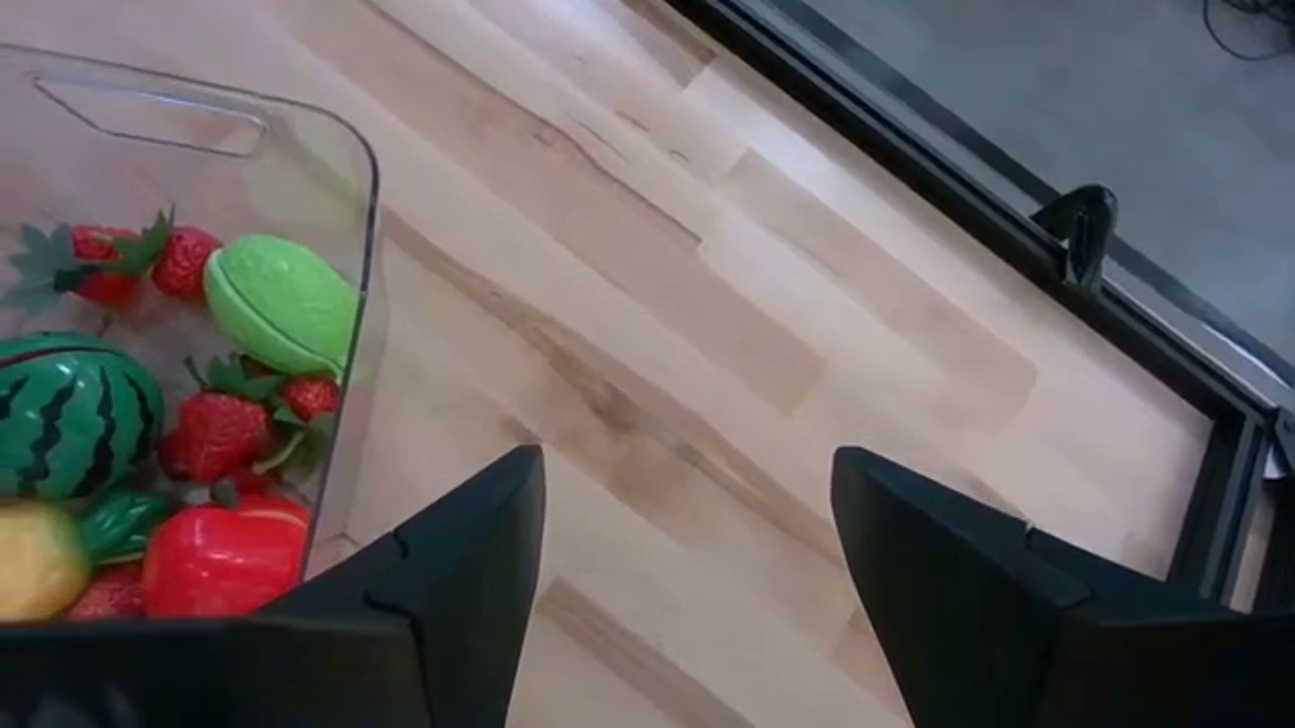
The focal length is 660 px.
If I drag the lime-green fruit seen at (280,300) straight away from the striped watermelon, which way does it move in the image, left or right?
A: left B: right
B

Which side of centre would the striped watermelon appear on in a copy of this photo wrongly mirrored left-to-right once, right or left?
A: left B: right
B

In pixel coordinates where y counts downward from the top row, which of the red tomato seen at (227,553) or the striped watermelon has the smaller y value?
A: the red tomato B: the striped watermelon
B

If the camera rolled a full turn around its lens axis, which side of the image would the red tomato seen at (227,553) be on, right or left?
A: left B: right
A

